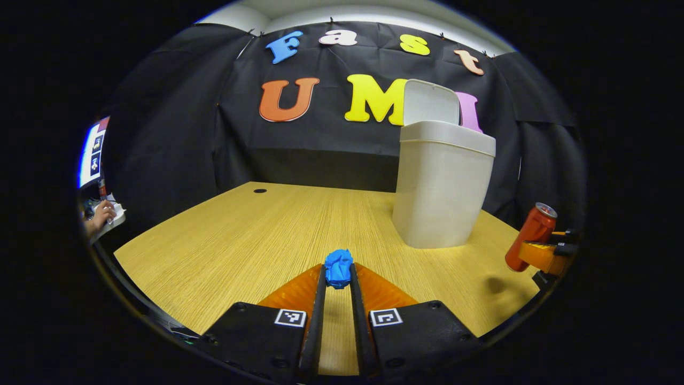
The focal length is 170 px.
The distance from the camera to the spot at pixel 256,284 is 0.188 m.
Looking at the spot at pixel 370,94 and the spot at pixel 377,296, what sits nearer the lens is the spot at pixel 377,296.
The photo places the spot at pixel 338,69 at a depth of 0.589 m.
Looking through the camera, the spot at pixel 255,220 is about 0.364 m away.
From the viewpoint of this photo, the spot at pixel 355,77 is 0.598 m away.
